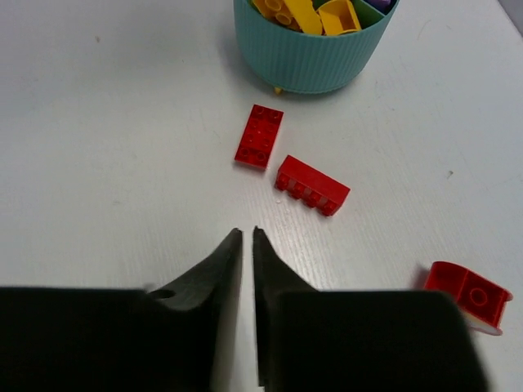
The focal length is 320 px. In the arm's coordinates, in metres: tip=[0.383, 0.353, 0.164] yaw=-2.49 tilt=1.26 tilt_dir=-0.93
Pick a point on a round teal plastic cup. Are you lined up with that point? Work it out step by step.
Round teal plastic cup: at (295, 61)
Where the gripper would land if lowered straight down: (243, 278)
Error right in the picture ≈ 0.038 m
Error up in the picture ≈ 0.176 m
Picture right, in the arm's axes = (cos(yaw), sin(yaw)) = (cos(-2.49), sin(-2.49)) = (-0.795, -0.606)
Picture up, in the arm's axes = (-sin(yaw), cos(yaw)) = (0.606, -0.795)
Move = error right × picture right + error up × picture up = 0.038 × (-0.795, -0.606) + 0.176 × (0.606, -0.795) = (0.076, -0.163) m
Goal = tip + move = (0.383, 0.353) + (0.076, -0.163) = (0.459, 0.190) m
Distance to move = √(0.076² + (-0.163)²) = 0.180 m
Lined up (within 0.02 m)? 0.180 ≥ 0.02, so no
